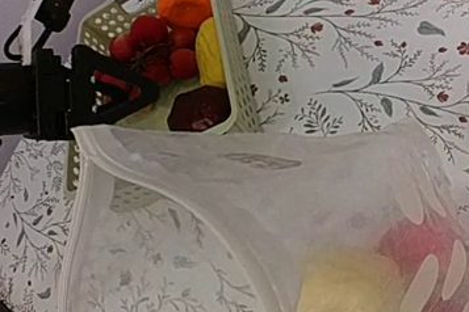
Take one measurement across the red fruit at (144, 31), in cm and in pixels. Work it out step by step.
Actual size ≈ 4.5 cm
Edge pixels: (130, 31), (167, 31)
Size in pixels = 167 - 130 = 37 px
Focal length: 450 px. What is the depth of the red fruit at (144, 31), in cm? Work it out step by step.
Depth = focal length · actual size / size in pixels = 450 · 4.5 / 37 = 54.7 cm
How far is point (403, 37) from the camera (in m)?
0.454
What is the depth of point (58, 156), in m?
0.589
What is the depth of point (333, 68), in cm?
47.0
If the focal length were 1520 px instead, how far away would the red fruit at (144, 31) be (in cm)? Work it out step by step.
Depth = focal length · actual size / size in pixels = 1520 · 4.5 / 37 = 184.9 cm
